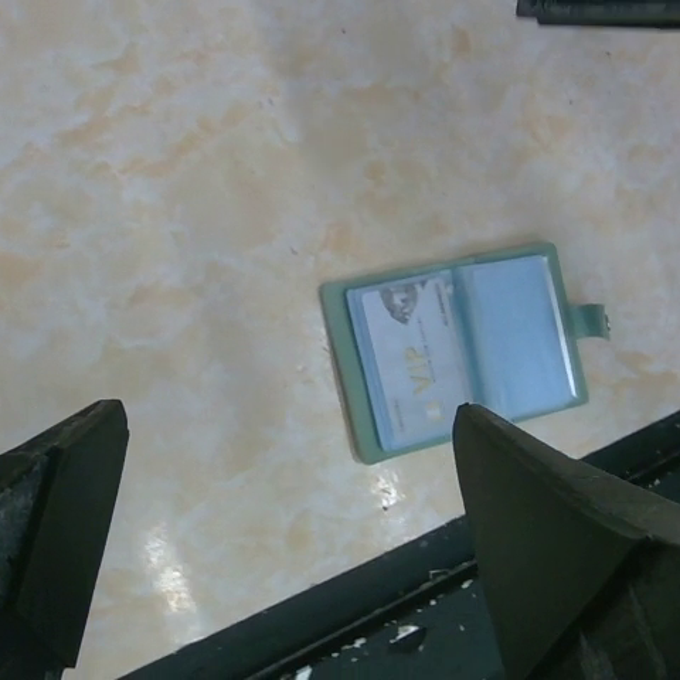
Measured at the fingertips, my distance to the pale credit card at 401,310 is 21.7 cm.
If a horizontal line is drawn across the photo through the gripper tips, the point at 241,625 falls below it.
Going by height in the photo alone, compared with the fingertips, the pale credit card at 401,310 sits higher.
